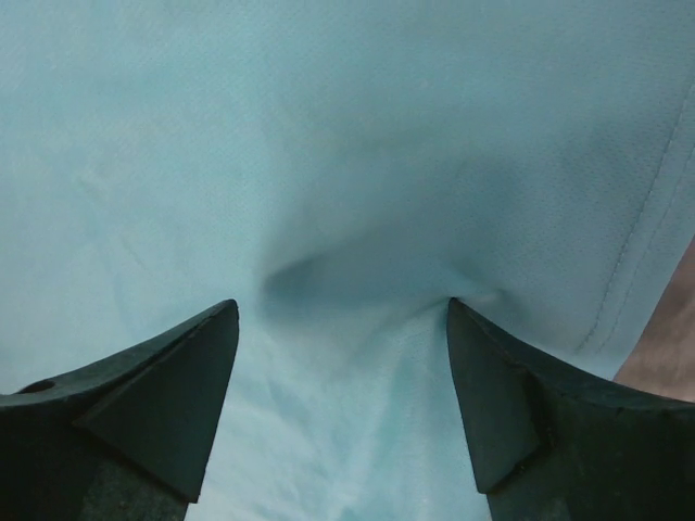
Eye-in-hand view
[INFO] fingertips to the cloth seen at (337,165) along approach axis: 2.8 cm
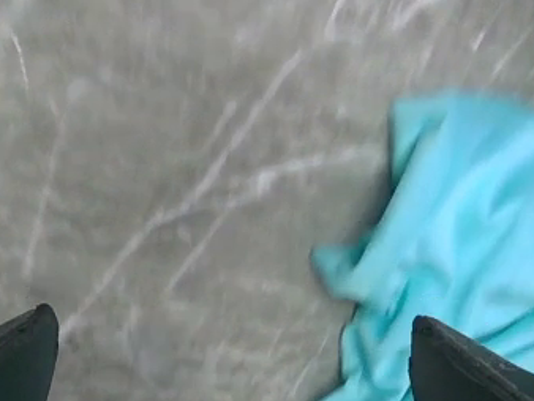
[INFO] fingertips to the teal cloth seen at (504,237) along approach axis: 17.0 cm
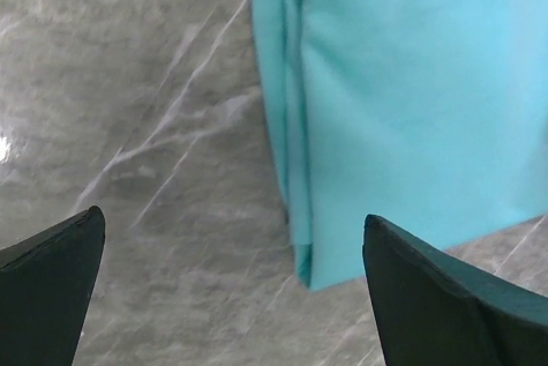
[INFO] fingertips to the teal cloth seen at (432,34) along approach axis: 11.5 cm
